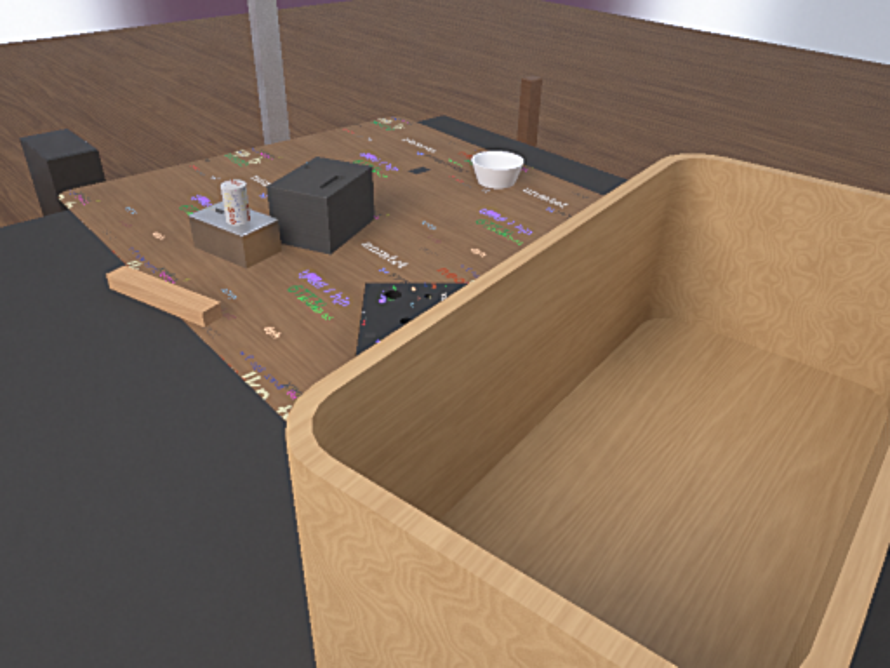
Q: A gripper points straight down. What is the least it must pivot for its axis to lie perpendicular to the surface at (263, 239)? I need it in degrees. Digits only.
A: 90
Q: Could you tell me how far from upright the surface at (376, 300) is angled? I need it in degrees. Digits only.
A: 89
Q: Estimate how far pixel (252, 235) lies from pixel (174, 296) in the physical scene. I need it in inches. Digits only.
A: 4
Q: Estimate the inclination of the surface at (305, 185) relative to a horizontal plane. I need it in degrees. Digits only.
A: 2
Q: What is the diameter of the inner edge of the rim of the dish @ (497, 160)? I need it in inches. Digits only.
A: 2
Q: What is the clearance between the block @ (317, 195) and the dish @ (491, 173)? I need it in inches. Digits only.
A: 5
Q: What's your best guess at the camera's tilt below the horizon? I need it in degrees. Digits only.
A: 33
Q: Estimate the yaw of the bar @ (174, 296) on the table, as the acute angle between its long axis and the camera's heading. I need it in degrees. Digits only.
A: 59
